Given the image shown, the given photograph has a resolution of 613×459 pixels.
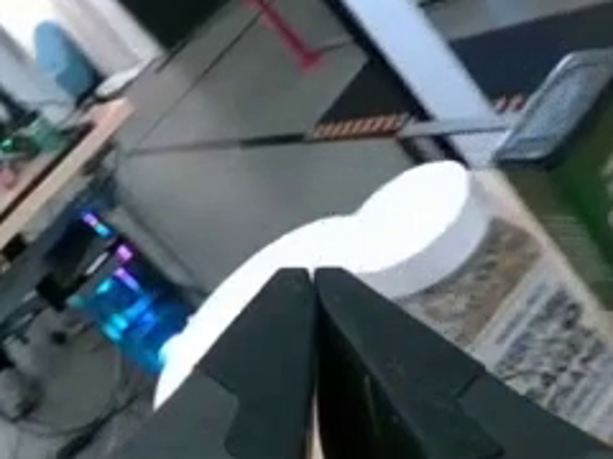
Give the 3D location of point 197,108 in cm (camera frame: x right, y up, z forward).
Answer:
(-64.4, 71.7, 481.4)

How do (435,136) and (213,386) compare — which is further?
(435,136)

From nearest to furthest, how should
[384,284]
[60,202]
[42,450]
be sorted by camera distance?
[384,284]
[60,202]
[42,450]

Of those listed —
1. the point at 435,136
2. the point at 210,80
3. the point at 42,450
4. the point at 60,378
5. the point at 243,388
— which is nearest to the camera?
the point at 243,388

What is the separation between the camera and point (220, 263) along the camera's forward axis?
122.04 inches

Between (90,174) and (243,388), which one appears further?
(90,174)

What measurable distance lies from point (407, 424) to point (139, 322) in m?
2.491

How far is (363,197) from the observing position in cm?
275.7

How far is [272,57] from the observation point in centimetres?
466.8

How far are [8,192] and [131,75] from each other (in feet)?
8.913

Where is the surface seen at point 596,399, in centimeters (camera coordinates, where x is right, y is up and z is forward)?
(8.7, -5.1, 26.1)

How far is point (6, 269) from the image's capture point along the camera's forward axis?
8.771 ft

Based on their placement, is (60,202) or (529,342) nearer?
(529,342)

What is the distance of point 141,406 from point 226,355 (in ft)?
8.947

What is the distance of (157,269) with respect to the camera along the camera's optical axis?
2518mm

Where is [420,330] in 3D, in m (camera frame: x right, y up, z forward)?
(0.011, -0.010, 0.087)

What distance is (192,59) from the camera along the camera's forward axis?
5.150 meters

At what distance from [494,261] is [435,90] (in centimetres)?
181.3

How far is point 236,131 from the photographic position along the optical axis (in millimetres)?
4131

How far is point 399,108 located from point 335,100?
529 millimetres

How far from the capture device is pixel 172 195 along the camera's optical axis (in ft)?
13.186

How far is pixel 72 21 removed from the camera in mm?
4643

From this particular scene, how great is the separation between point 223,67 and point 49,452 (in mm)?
2816
